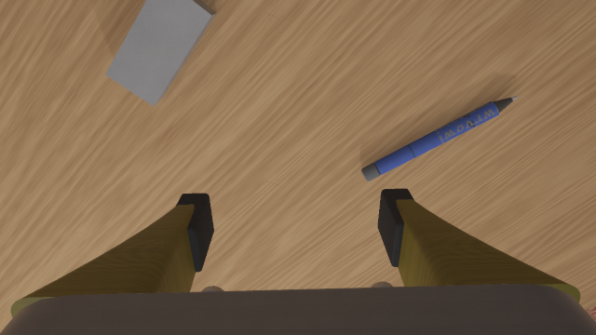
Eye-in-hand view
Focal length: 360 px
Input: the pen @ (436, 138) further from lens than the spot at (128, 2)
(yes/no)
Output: Yes
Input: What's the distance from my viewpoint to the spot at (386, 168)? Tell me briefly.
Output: It's 9.5 in away.
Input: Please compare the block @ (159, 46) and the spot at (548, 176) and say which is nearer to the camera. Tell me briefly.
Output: The block @ (159, 46), by the look of it.
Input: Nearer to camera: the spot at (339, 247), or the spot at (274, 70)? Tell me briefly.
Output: The spot at (274, 70) is closer.
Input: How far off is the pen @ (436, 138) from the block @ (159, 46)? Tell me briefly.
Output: The distance is about 7.0 in.
